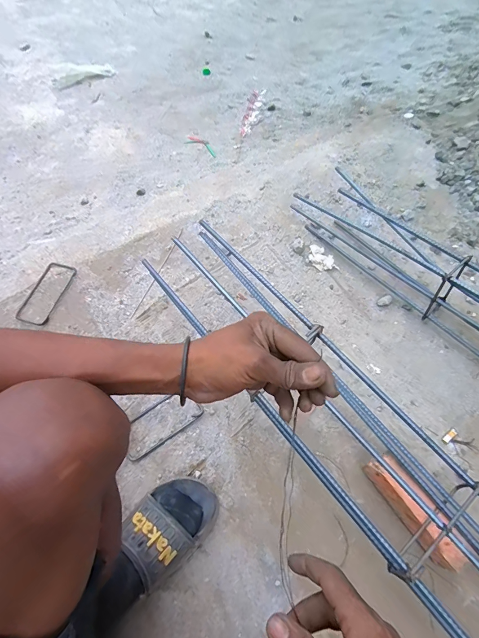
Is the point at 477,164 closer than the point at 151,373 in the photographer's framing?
No

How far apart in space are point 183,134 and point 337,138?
1.626ft

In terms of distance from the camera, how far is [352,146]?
3.223ft

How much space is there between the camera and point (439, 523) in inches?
15.93

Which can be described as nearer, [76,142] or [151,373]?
[151,373]

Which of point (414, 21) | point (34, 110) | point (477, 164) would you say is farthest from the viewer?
point (414, 21)

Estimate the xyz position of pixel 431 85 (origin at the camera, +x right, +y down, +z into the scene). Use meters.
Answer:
(0.645, -0.785, 1.156)

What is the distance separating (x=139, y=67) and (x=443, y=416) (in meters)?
1.639

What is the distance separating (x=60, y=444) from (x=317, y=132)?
1.135 meters

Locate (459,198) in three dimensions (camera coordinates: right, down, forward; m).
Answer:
(0.551, -0.301, 0.860)

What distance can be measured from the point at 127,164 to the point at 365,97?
834mm

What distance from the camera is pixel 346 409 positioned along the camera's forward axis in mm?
616

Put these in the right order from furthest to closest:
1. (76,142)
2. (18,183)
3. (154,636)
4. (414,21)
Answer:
1. (414,21)
2. (76,142)
3. (18,183)
4. (154,636)

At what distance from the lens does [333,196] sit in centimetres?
88.5

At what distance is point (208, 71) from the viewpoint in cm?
139.0

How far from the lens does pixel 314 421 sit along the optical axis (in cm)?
60.5

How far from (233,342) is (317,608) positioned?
22.9 centimetres

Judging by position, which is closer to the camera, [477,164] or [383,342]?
[383,342]

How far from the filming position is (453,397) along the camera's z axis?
2.027 ft

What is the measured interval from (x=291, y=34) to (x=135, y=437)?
5.962ft

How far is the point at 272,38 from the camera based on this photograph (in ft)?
5.015

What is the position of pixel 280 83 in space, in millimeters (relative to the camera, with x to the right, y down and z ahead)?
(152, -885, 1289)

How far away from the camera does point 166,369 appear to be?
277 mm
